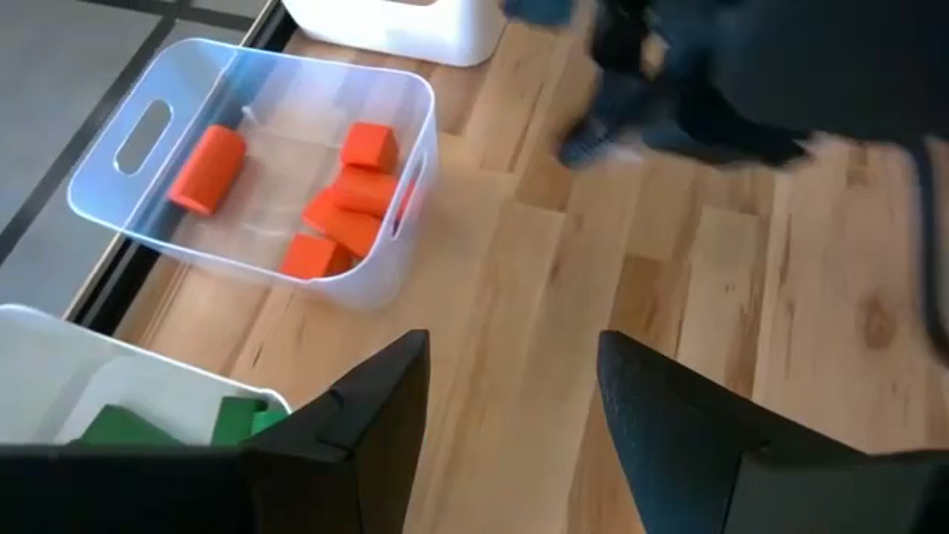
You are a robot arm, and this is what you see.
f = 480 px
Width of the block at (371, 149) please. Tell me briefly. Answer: Probably around 4 cm.
